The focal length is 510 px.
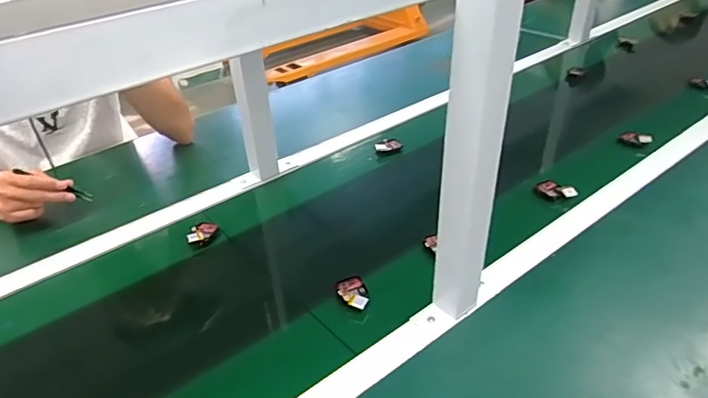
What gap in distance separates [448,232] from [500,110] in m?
0.14

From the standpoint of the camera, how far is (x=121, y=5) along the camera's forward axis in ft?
0.91

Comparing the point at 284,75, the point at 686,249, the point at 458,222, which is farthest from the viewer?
the point at 284,75

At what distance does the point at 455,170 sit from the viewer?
1.687ft

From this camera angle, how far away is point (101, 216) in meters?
0.90

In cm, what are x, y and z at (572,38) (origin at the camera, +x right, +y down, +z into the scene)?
(51.4, -37.3, 126.7)

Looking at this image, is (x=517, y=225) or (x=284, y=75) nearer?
(x=517, y=225)

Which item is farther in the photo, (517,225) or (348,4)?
(517,225)

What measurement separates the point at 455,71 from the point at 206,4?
9.39 inches

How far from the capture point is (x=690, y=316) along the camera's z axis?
595 millimetres

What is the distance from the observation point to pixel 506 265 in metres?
1.69

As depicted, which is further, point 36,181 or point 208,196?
point 208,196

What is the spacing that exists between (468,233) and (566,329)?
0.561 ft

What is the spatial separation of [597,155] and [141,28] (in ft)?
4.16

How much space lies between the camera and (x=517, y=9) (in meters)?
0.44

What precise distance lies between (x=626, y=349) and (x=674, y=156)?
852mm

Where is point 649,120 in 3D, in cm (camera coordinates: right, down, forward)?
(64.2, -16.7, 115.9)

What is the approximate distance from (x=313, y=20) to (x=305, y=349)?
1.271ft

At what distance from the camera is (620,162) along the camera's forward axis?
128.2cm

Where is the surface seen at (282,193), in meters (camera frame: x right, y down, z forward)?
(-0.132, -0.008, 0.944)

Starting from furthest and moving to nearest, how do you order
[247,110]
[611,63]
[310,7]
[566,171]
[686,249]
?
[611,63] → [566,171] → [247,110] → [686,249] → [310,7]

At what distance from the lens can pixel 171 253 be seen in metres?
1.04

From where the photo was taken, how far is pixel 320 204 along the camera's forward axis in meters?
0.96
